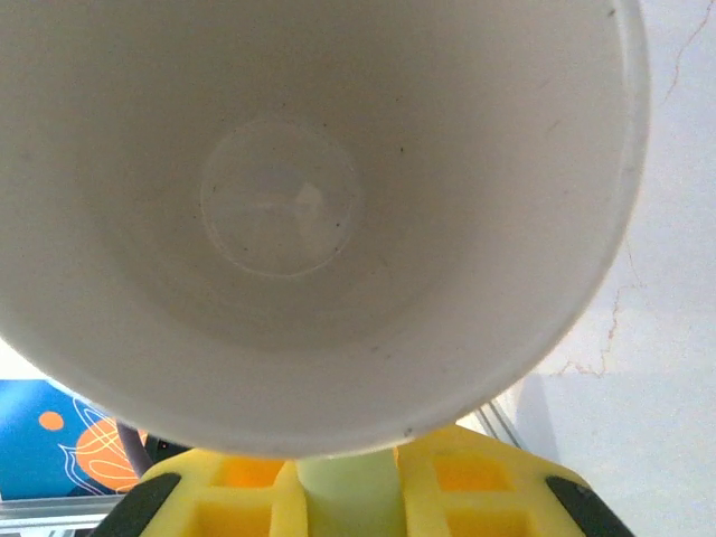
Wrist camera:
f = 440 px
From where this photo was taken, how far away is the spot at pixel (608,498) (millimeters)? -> Approx. 388 mm.
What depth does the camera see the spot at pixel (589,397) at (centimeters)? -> Approx. 41.6 cm.
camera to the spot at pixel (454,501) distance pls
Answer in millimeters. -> Approx. 58 mm.
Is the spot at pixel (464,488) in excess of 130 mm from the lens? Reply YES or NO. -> NO.
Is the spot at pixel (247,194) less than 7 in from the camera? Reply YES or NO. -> YES.
